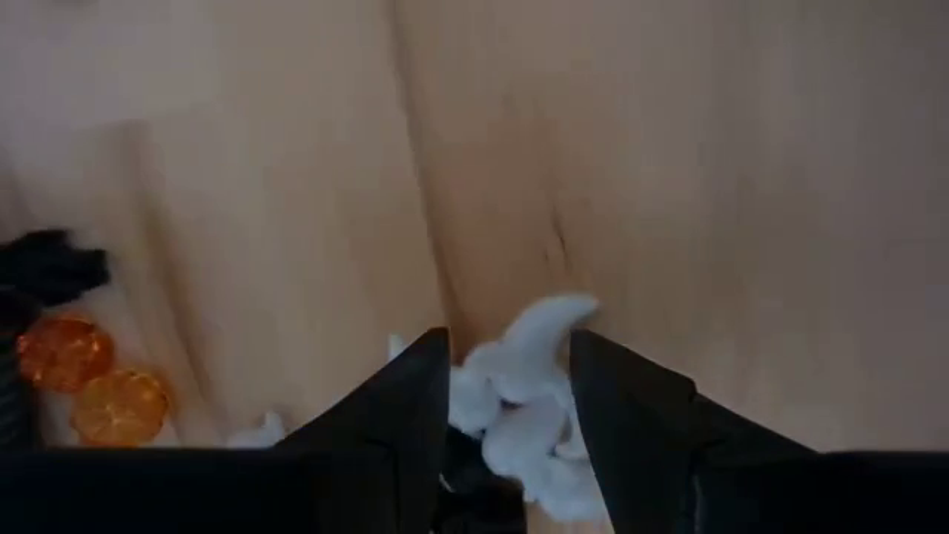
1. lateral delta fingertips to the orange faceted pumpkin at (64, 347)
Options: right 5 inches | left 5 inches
left 5 inches
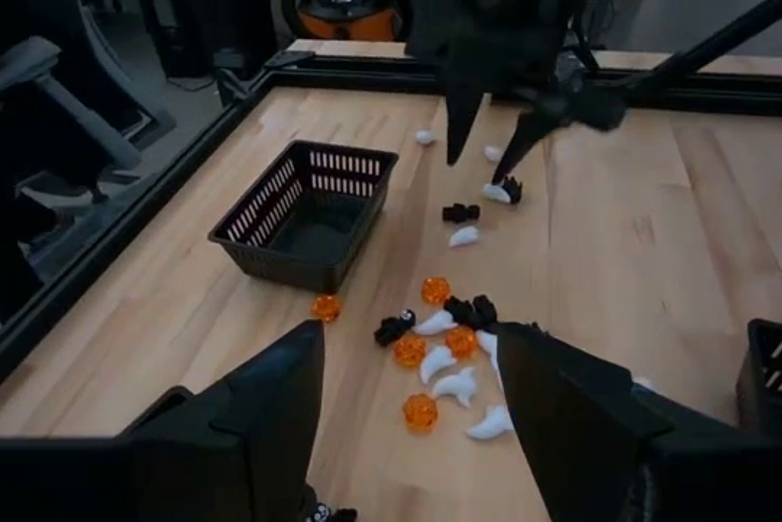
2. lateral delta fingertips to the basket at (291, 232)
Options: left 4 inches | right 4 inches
left 4 inches
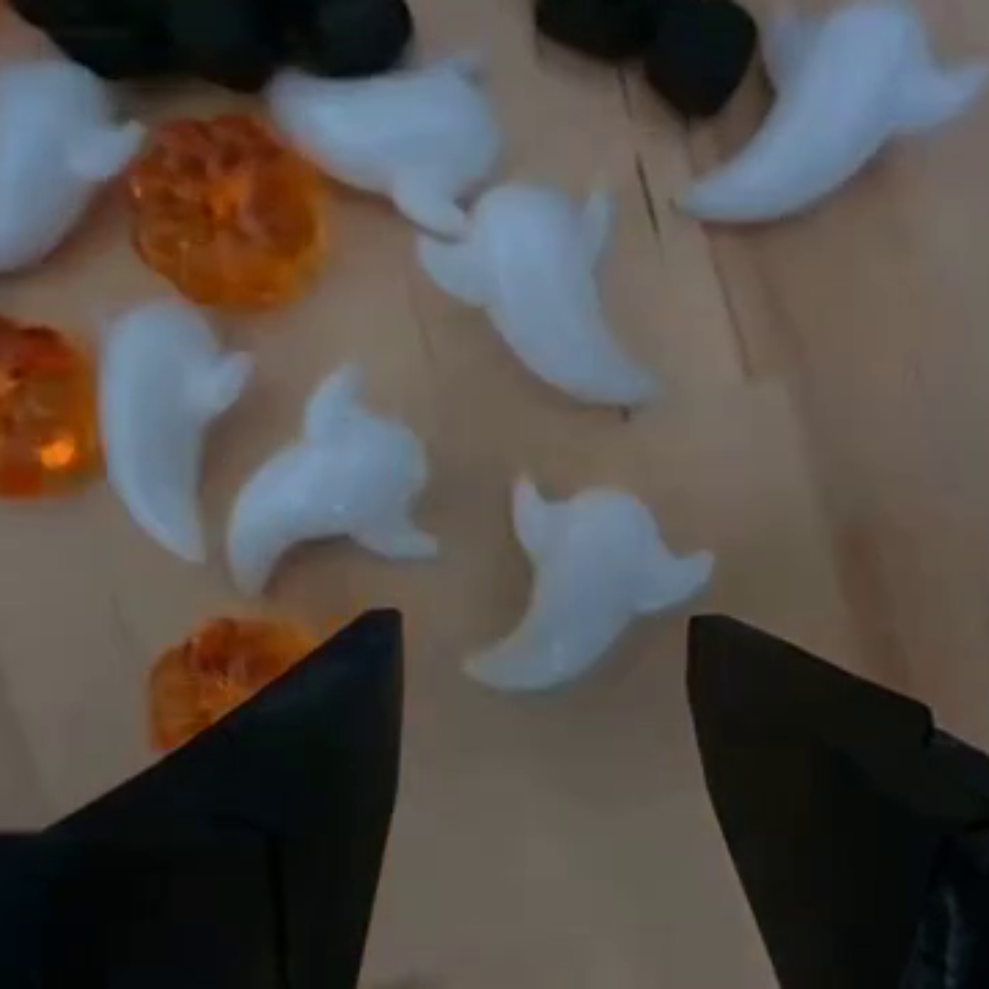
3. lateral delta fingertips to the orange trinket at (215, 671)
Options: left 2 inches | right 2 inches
left 2 inches
